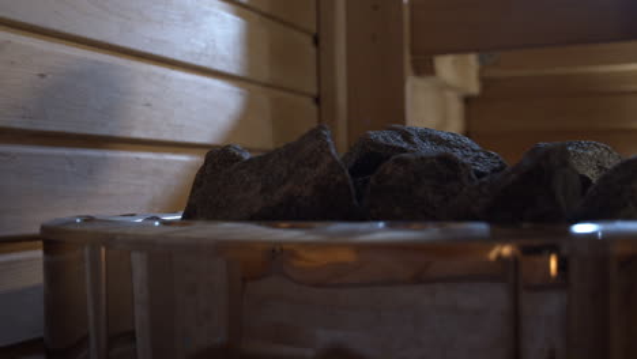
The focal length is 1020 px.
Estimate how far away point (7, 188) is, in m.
0.780
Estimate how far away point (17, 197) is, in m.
0.786
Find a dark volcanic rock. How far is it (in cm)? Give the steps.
Pixel: (282, 185)
Opposite edges: (191, 200), (347, 174)
Apparent span = sqrt((347 - 191)^2 + (200 - 174)^2) = 158 px
Real span: about 10.5 cm
Distance = focal length * real span / apparent span = 1020 * 10.5 / 158 = 67.8 cm
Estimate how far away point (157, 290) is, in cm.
62.5
